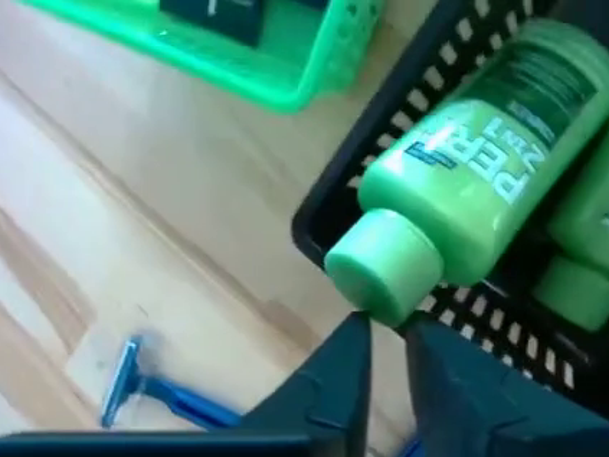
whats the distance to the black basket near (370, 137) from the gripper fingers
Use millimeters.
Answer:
about 53 millimeters
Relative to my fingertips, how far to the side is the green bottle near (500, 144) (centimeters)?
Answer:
right 2.4 centimeters
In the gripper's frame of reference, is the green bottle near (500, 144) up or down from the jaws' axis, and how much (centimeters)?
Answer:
up 4.2 centimeters
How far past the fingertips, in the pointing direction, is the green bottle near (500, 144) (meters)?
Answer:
about 0.018 meters
